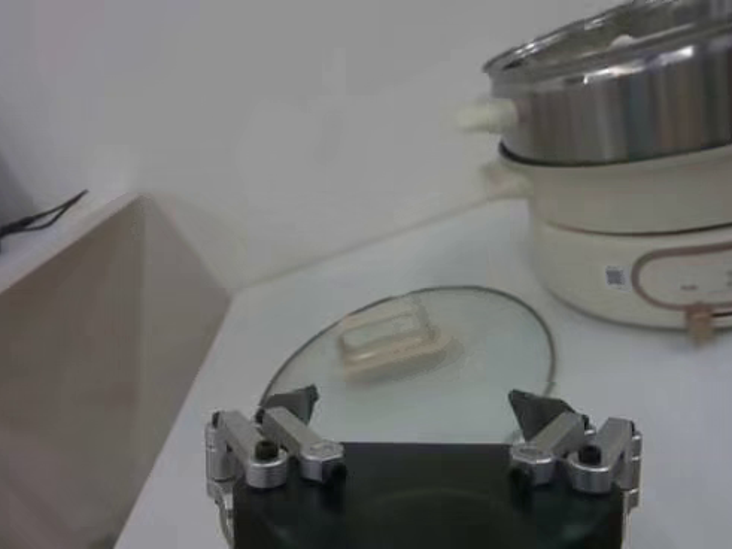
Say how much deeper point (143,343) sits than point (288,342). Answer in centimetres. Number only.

25.9

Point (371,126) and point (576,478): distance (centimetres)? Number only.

62.6

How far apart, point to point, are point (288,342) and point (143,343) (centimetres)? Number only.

38.7

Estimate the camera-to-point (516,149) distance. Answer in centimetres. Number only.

40.0

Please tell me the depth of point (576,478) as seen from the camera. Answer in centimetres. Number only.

13.6

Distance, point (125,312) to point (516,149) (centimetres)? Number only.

69.2

